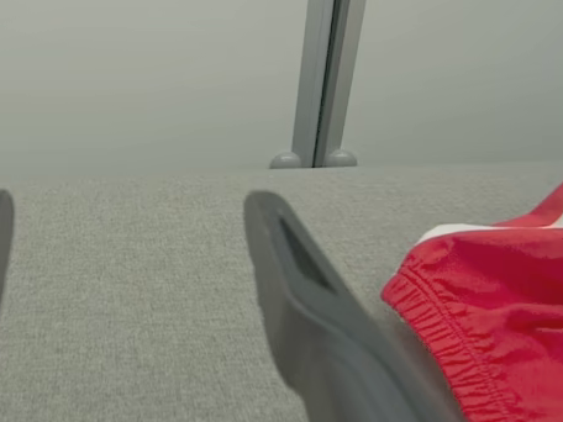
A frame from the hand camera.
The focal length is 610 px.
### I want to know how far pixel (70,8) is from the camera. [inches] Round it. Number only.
24

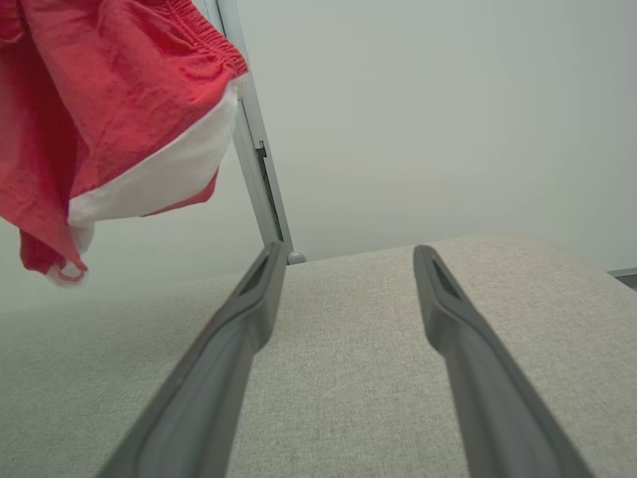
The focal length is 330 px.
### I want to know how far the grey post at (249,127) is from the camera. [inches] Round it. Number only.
26

